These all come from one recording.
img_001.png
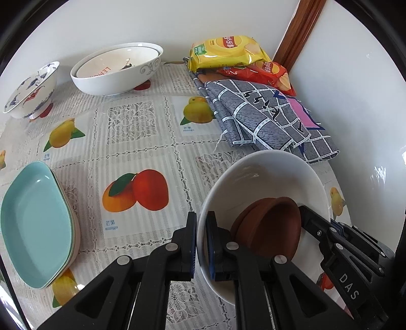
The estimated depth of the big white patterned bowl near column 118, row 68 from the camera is 0.268 m.
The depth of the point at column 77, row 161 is 0.173 m.
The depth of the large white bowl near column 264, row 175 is 0.125 m.
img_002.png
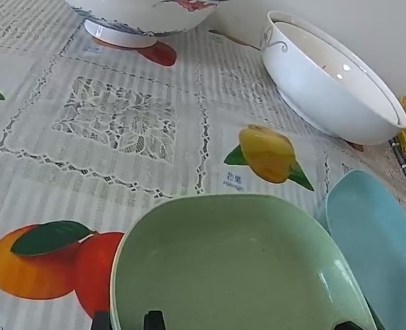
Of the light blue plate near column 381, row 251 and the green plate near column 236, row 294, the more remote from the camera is the light blue plate.
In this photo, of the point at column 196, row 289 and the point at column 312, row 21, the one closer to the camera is the point at column 196, row 289.
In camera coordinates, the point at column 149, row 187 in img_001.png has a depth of 0.182 m.
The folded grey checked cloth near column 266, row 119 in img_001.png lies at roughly 0.184 m from the camera.
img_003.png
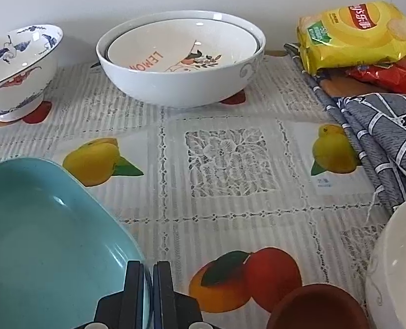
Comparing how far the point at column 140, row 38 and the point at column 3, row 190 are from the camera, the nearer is the point at column 3, row 190.
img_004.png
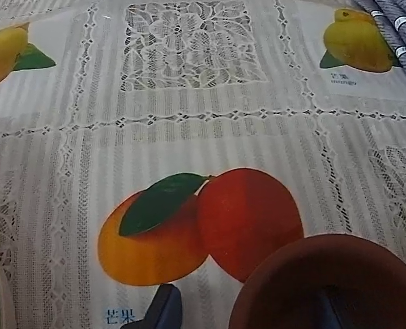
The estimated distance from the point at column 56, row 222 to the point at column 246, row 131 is 0.097 m.
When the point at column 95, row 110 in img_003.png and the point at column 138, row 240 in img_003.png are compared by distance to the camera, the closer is the point at column 138, row 240 in img_003.png.
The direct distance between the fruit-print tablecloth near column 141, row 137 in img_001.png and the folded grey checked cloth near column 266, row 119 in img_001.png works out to 0.176 m.
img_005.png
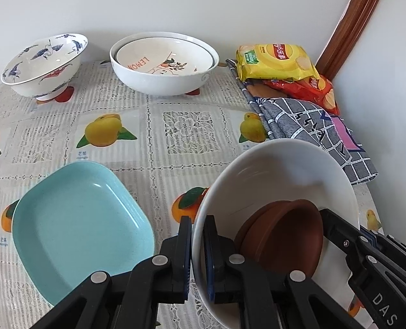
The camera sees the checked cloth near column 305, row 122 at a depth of 0.335 m.
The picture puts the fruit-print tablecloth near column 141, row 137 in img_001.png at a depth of 0.211 m.
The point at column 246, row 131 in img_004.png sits 0.166 m from the camera.
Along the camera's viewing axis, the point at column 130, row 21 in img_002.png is 0.251 m out.
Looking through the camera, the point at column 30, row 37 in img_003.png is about 0.375 m away.
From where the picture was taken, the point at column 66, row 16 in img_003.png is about 0.395 m away.
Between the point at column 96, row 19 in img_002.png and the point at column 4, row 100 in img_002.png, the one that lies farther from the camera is the point at column 96, row 19 in img_002.png.
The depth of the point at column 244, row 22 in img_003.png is 0.373 m.
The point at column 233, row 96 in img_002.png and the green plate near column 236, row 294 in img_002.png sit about 0.202 m from each other.
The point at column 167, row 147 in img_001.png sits 0.212 m from the camera.
